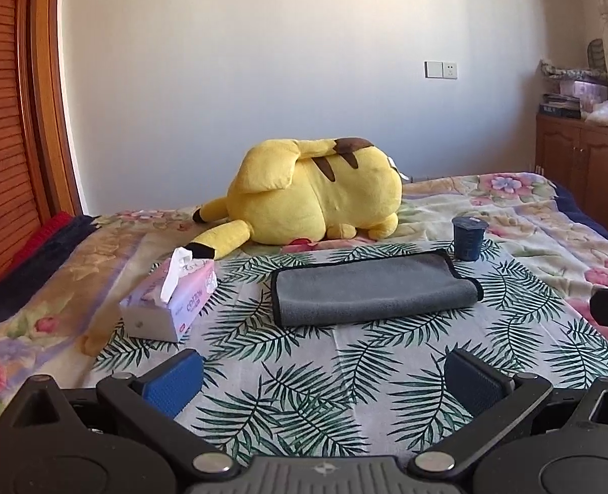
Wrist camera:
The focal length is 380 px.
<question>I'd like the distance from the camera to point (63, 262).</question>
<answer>70.2 centimeters</answer>
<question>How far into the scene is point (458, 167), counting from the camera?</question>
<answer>179.2 centimeters</answer>
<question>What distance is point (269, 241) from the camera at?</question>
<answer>77.7 centimeters</answer>
